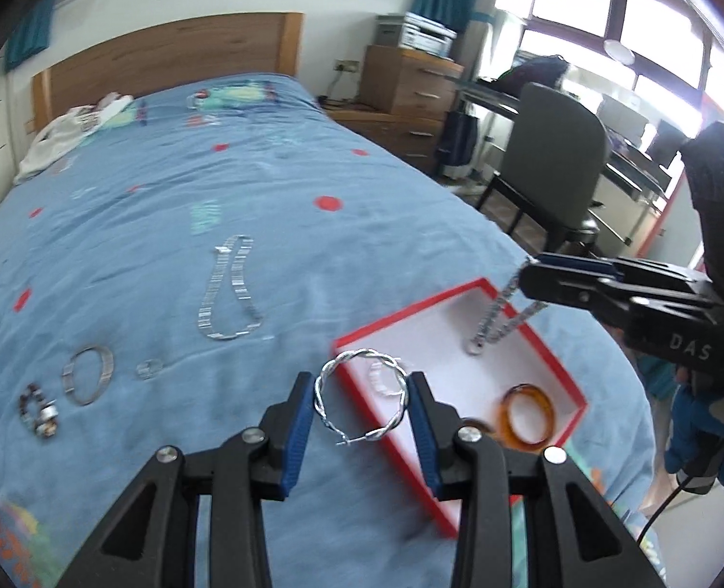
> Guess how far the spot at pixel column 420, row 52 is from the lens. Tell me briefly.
It's roughly 1.216 metres from the lens.
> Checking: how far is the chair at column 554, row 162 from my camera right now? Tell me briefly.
Maybe 0.787 metres.
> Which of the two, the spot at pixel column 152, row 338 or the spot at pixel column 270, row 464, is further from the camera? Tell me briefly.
I'd go with the spot at pixel column 152, row 338.
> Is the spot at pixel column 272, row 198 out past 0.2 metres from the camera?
yep
